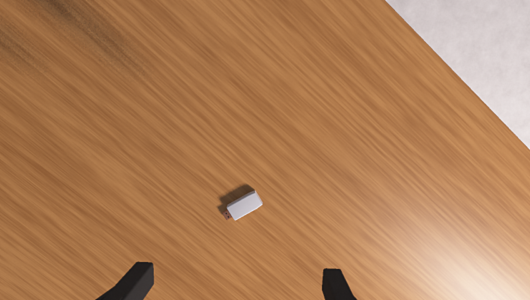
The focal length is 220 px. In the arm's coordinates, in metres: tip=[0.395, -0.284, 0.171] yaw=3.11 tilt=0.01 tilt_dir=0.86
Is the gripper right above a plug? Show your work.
Plug: pixel (242, 205)
Going straight down, the gripper lands at: (253, 194)
Offset right in the picture ≈ -0.009 m
Offset up in the picture ≈ -0.010 m
Picture right, in the arm's axes = (cos(yaw), sin(yaw)) = (cos(3.11), sin(3.11)) = (-1.000, 0.032)
Picture up, in the arm's axes = (-sin(yaw), cos(yaw)) = (-0.032, -1.000)
Move = offset right × picture right + offset up × picture up = -0.009 × (-1.000, 0.032) + (-0.010) × (-0.032, -1.000) = (0.009, 0.010) m
Goal = tip + move = (0.395, -0.284) + (0.009, 0.010) = (0.404, -0.274) m
Length of the move = √(0.009² + 0.010²) = 0.013 m
Lined up (within 0.02 m)? 0.013 < 0.02, so yes
